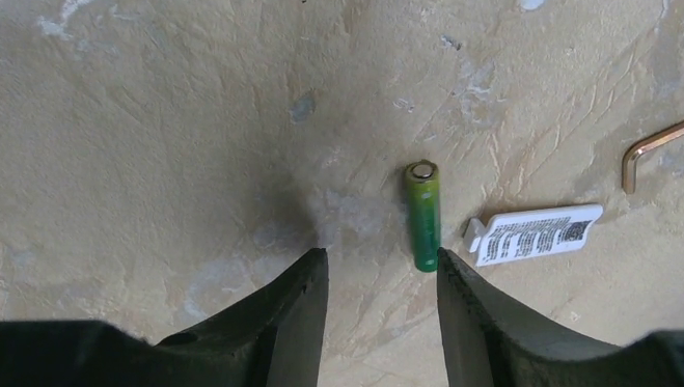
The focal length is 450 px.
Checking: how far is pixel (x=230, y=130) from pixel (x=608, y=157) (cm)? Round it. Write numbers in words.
thirteen centimetres
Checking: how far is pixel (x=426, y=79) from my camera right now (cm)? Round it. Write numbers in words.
twelve centimetres
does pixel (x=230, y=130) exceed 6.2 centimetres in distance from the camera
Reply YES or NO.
YES
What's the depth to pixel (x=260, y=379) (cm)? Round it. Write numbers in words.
six centimetres
